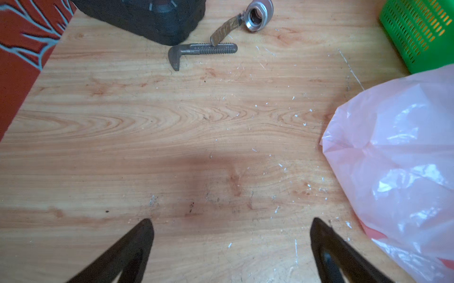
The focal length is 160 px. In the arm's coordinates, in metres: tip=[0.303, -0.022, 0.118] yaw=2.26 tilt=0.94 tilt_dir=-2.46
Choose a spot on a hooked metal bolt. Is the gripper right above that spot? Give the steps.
Hooked metal bolt: pixel (204, 49)
Going straight down, the gripper lands at: (228, 225)
Gap right in the image ≈ -0.045 m
Gap up in the image ≈ 0.265 m
Image right, in the arm's axes = (cos(yaw), sin(yaw)) = (cos(2.26), sin(2.26)) = (-0.636, 0.772)
Image up, in the arm's axes = (-sin(yaw), cos(yaw)) = (-0.772, -0.636)
Move = gap right * image right + gap up * image up = -0.045 * (-0.636, 0.772) + 0.265 * (-0.772, -0.636) = (-0.176, -0.203) m
Goal = tip + move = (0.303, -0.022) + (-0.176, -0.203) = (0.127, -0.225) m
Distance to move = sqrt((-0.176)^2 + (-0.203)^2) = 0.269 m
Lined up (within 0.02 m)? 0.269 >= 0.02, so no
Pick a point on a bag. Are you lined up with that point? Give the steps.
Bag: pixel (398, 159)
Going straight down, the gripper lands at: (228, 225)
Gap right in the image ≈ 0.154 m
Gap up in the image ≈ 0.050 m
Image right, in the arm's axes = (cos(yaw), sin(yaw)) = (cos(2.26), sin(2.26)) = (-0.636, 0.772)
Image up, in the arm's axes = (-sin(yaw), cos(yaw)) = (-0.772, -0.636)
Move = gap right * image right + gap up * image up = 0.154 * (-0.636, 0.772) + 0.050 * (-0.772, -0.636) = (-0.137, 0.087) m
Goal = tip + move = (0.303, -0.022) + (-0.137, 0.087) = (0.166, 0.065) m
Distance to move = sqrt((-0.137)^2 + 0.087^2) = 0.162 m
Lined up (within 0.02 m)? 0.162 >= 0.02, so no
